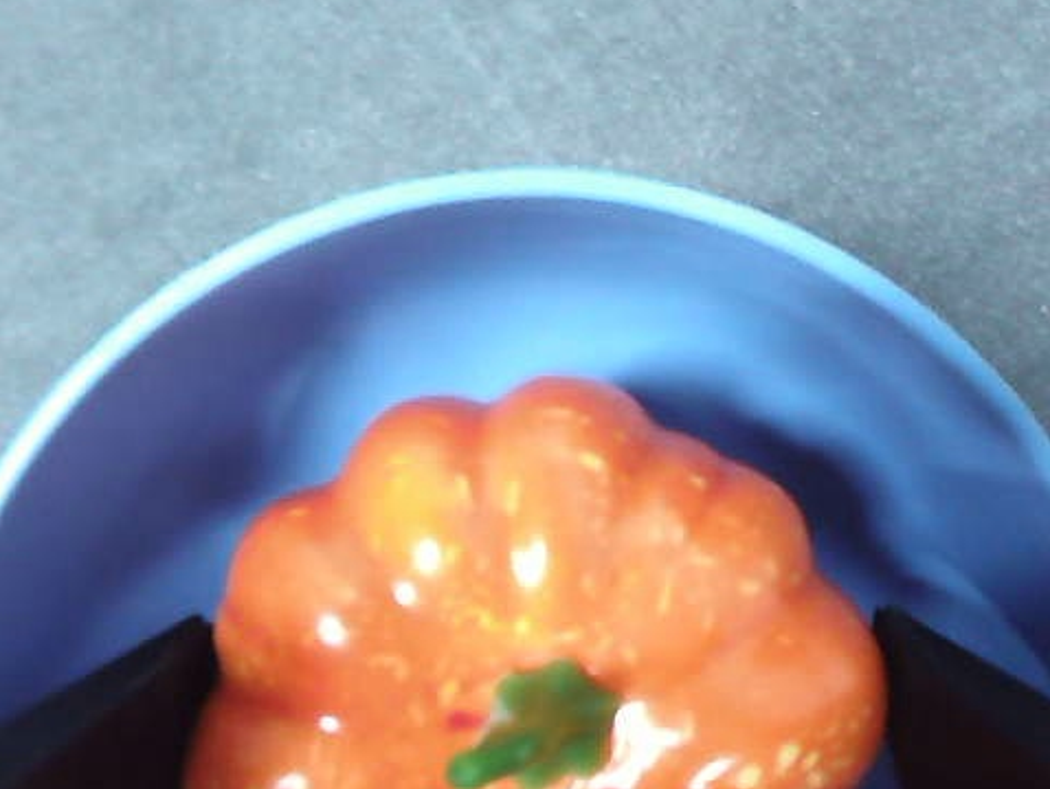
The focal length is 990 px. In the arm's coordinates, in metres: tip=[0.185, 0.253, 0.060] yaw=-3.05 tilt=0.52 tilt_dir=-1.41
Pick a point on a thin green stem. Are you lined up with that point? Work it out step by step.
Thin green stem: pixel (532, 726)
Where the gripper would land: (550, 646)
Error right in the image ≈ -0.001 m
Error up in the image ≈ -0.004 m
Image right, in the arm's axes = (cos(yaw), sin(yaw)) = (cos(-3.05), sin(-3.05)) = (-0.996, -0.091)
Image up, in the arm's axes = (-sin(yaw), cos(yaw)) = (0.091, -0.996)
Move = error right × image right + error up × image up = -0.001 × (-0.996, -0.091) + (-0.004) × (0.091, -0.996) = (0.001, 0.004) m
New position = tip + move = (0.185, 0.253) + (0.001, 0.004) = (0.186, 0.257) m
Length of the move = √(0.001² + 0.004²) = 0.004 m
Lined up (within 0.02 m)? 0.004 < 0.02, so yes
